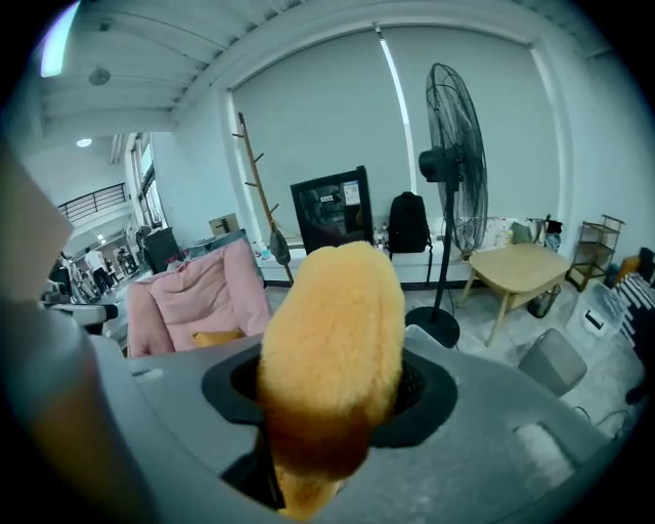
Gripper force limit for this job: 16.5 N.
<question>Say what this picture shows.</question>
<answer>A fisheye view of a bright room with a fuzzy yellow-orange object close to the camera, a pink armchair, a tall black fan, a wooden table and large covered windows behind them.</answer>
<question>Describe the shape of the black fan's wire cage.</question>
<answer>Round, seen at an angle</answer>
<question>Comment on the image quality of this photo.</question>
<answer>The wide fisheye view is bright with a cool blue-green tint, strong distortion and dark corners.</answer>
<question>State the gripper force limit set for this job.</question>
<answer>16.5 N</answer>
<question>So is the orange pillow @ (x=328, y=349) further from the camera than 40 millimetres, would you say? Reply YES or NO.</question>
<answer>YES</answer>
